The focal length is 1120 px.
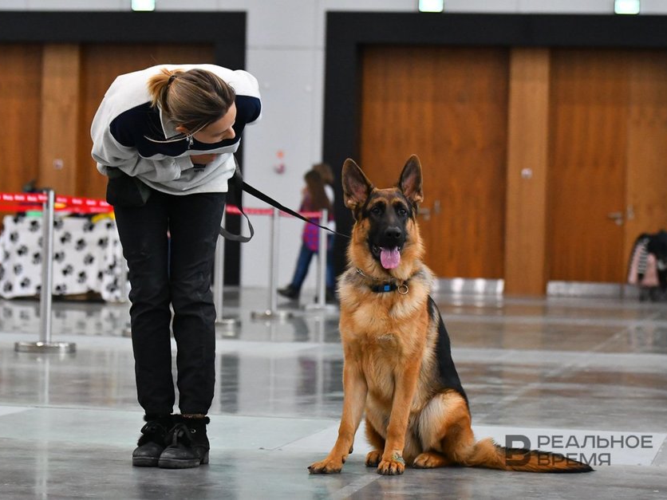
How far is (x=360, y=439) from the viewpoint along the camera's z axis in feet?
16.5

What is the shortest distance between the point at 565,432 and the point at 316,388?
1912 mm

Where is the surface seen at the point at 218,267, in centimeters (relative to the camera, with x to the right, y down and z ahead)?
(-120, 18, 1165)

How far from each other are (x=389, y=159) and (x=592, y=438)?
52.6 ft

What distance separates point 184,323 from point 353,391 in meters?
0.75

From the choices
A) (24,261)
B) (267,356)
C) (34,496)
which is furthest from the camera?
(24,261)

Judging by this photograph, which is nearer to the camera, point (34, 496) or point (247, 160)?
point (34, 496)

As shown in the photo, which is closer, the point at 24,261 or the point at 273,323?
the point at 273,323

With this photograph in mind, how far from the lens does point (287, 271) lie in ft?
66.9

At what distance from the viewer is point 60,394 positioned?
622 centimetres

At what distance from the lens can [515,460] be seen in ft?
14.2

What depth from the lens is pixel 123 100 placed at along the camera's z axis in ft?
13.4

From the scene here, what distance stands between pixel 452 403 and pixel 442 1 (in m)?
16.7

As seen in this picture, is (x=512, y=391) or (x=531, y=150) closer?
(x=512, y=391)

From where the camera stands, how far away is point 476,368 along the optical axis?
8.05 m

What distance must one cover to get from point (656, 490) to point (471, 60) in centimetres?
1716

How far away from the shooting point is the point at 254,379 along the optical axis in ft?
23.3

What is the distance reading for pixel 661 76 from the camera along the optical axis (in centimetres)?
2004

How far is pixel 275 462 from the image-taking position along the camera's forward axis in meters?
4.32

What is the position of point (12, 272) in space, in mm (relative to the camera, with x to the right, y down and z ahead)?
(-4121, 287, 14354)

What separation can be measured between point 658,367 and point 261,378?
312 centimetres

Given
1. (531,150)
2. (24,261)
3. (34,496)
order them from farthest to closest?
1. (531,150)
2. (24,261)
3. (34,496)

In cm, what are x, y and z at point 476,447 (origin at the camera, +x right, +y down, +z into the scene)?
(55, 76, 433)
